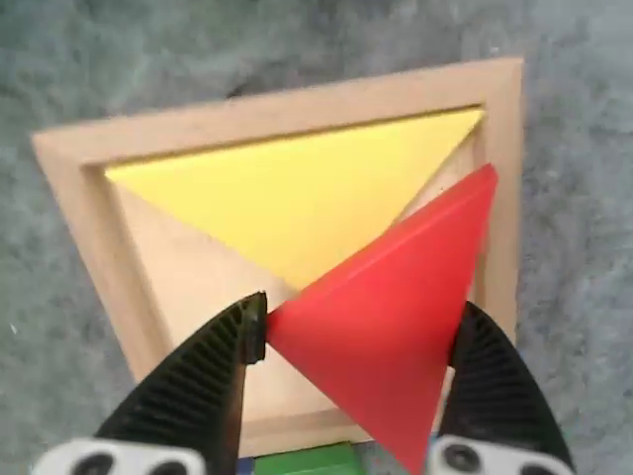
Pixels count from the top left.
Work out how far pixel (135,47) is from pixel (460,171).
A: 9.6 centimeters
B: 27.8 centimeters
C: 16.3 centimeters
A: 9.6 centimeters
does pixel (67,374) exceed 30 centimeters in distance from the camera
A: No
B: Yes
A: No
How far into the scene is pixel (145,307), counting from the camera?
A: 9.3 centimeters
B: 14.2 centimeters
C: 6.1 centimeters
B: 14.2 centimeters
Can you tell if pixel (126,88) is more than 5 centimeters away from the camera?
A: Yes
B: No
A: Yes
